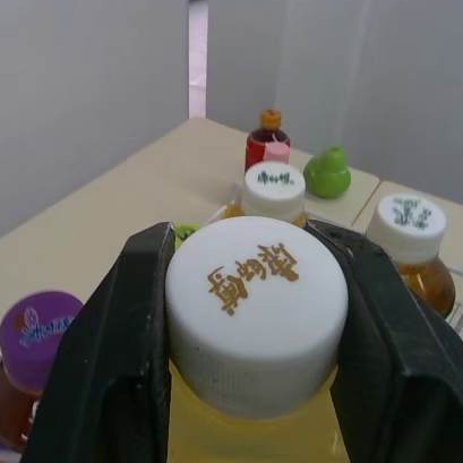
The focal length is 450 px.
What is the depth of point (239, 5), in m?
0.92
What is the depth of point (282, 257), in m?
0.08
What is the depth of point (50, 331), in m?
0.15
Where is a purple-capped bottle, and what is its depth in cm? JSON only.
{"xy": [34, 324], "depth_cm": 15.5}
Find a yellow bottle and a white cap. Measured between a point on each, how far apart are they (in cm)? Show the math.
Yellow bottle: pixel (273, 186), depth ~ 23.2 cm
White cap: pixel (258, 290), depth ~ 7.3 cm
Gap across the image ~ 3.4 cm
Depth gap = 23.2 - 7.3 = 15.9 cm
Straight-line distance = sqrt(gap across the image**2 + depth gap**2) = sqrt(3.4**2 + 15.9**2) = 16.3 cm
